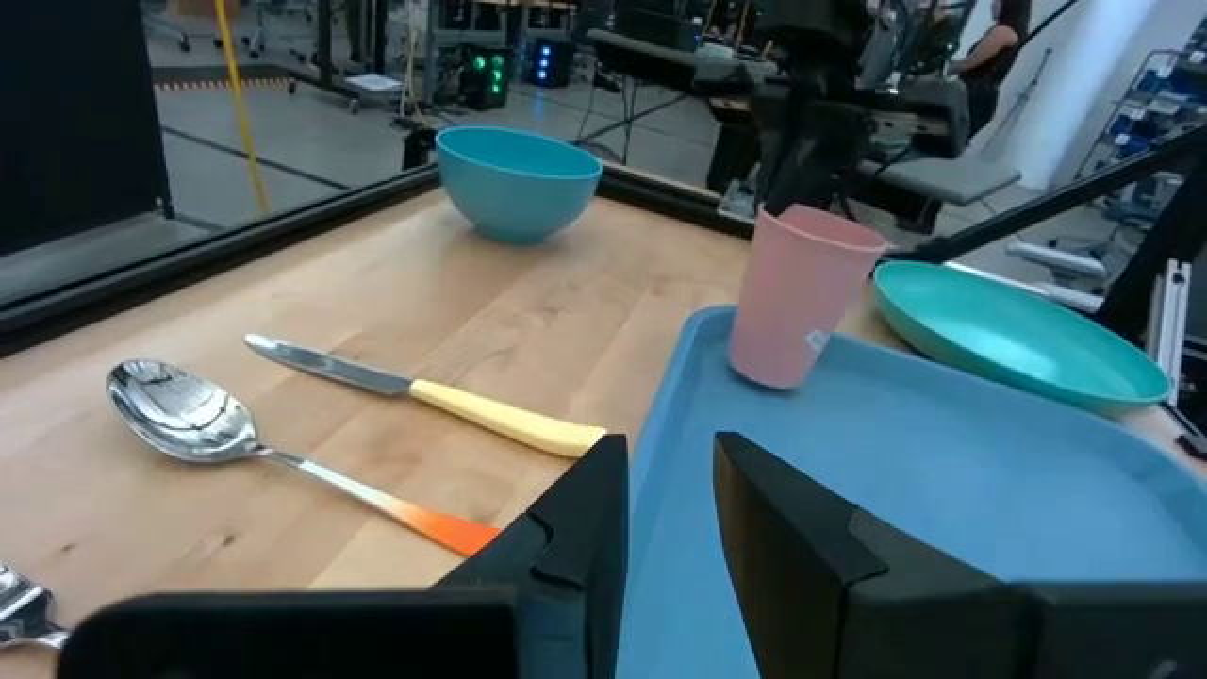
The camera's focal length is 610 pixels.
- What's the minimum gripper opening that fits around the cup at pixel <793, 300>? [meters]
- My estimate is 0.065m.
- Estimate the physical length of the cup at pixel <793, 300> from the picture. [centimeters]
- That's around 12.2cm.
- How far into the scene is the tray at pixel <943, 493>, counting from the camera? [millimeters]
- The tray at pixel <943, 493> sits about 369mm away.
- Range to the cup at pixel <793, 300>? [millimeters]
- I'd estimate 382mm.
